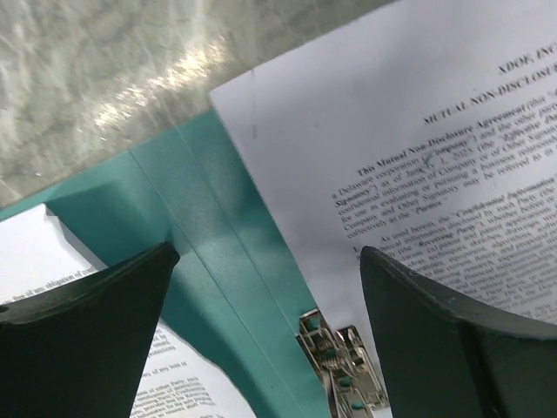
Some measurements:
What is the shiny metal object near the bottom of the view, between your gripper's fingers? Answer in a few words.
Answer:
A metal clip
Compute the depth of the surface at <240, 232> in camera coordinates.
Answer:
14.7 centimetres.
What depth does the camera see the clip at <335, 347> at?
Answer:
17.6 centimetres.
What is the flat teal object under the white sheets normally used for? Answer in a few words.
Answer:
Holding papers together
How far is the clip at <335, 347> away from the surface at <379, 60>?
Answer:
13.6 centimetres.
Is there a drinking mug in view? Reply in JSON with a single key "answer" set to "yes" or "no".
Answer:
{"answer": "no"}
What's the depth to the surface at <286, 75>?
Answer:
12.0 centimetres.
